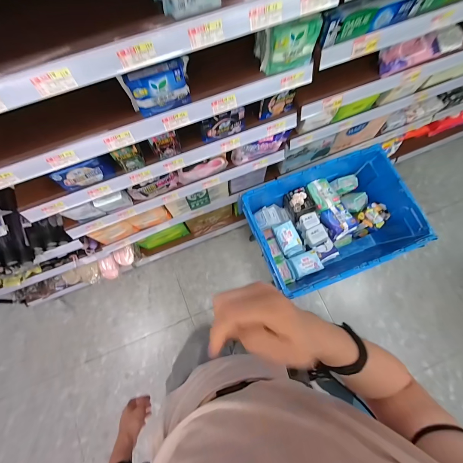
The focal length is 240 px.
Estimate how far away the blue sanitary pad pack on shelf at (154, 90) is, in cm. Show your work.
Edge pixels: (118, 81), (189, 59)
True size ≈ 16.2 cm
Apparent size = √((189 - 118)² + (81 - 59)²) = 74 px
Distance from the camera = focal length · true size / apparent size = 240 · 16.2 / 74 = 52.5 cm
